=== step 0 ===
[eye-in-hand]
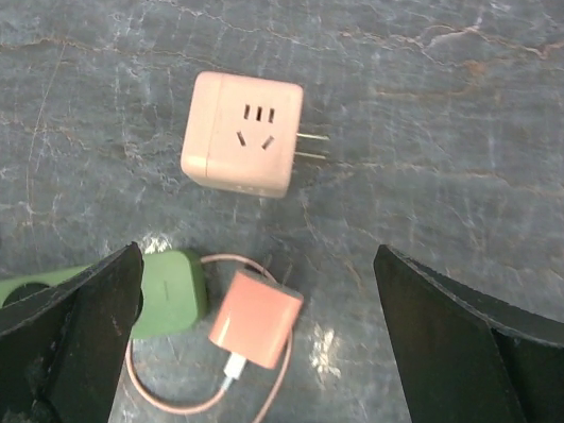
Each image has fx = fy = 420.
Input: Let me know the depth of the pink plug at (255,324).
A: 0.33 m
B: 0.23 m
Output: B
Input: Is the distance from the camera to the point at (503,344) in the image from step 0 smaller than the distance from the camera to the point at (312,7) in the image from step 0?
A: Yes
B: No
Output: A
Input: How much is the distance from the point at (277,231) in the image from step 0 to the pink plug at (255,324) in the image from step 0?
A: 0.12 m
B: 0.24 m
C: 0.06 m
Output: C
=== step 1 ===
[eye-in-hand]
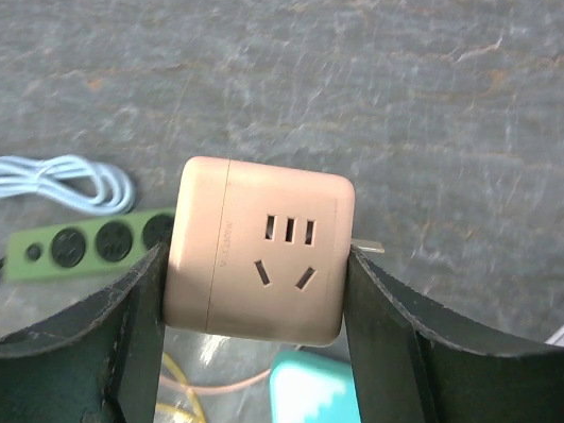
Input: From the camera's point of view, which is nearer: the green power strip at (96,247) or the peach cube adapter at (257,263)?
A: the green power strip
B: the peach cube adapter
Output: B
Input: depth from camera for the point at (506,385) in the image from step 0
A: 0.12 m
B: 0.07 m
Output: B
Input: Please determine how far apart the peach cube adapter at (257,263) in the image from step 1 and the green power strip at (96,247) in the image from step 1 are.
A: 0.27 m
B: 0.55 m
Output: A
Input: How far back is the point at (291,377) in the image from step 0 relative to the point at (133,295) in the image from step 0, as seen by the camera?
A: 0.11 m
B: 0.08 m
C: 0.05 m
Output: A
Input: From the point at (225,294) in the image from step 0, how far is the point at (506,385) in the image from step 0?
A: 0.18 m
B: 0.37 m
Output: A
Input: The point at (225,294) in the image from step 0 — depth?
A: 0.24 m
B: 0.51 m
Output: A
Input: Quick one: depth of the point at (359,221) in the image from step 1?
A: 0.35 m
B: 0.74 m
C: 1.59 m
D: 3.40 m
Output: A
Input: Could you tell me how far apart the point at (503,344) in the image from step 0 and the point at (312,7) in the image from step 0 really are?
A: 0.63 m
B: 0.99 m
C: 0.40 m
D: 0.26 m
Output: D
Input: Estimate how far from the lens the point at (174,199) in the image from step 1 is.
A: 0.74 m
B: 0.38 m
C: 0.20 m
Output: B
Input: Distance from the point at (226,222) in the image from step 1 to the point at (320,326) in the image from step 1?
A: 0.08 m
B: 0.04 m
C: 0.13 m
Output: B
